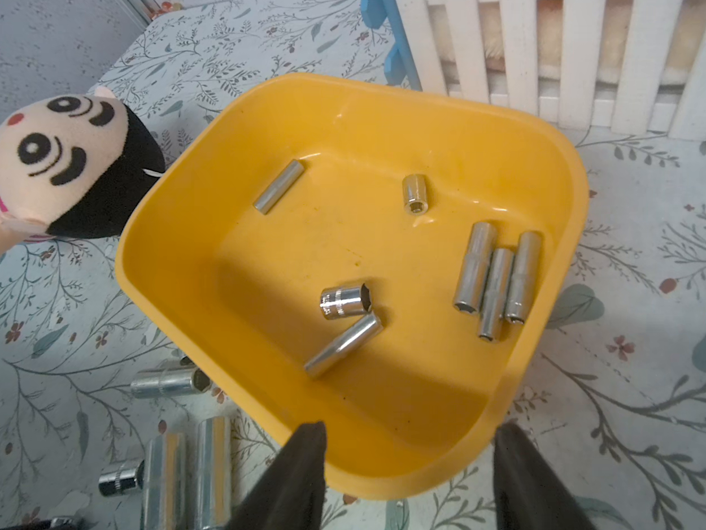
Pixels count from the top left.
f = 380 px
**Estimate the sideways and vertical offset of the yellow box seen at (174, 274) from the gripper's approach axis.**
15.2 cm left, then 4.6 cm down

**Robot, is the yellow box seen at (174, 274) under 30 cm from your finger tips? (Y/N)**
Y

